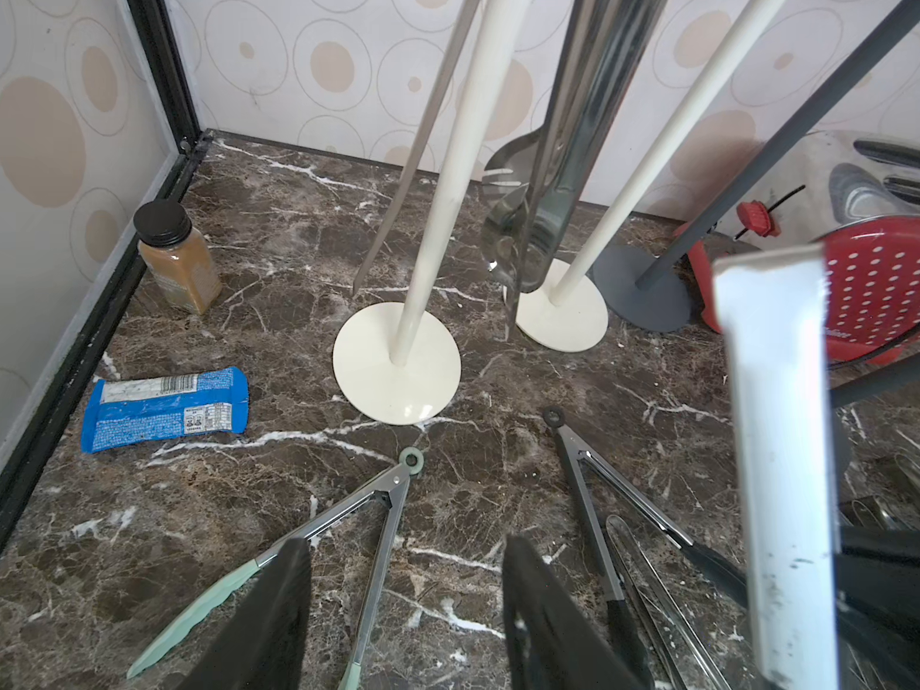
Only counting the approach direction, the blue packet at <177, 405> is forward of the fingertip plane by 22.8 centimeters.
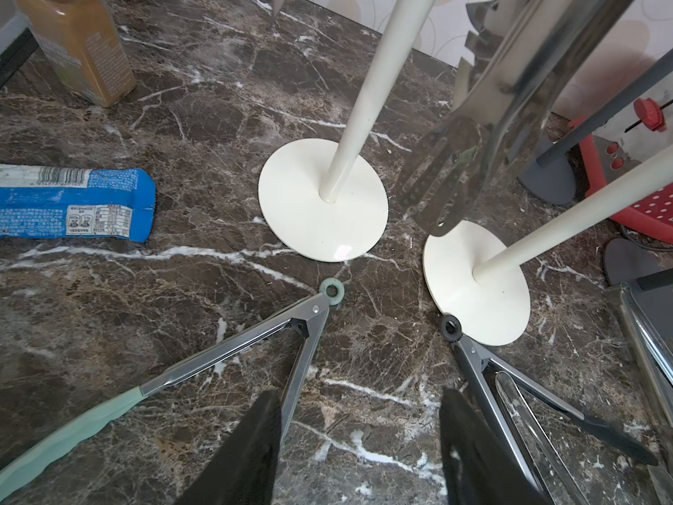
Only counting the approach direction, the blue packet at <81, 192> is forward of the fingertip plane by 15.6 centimeters.
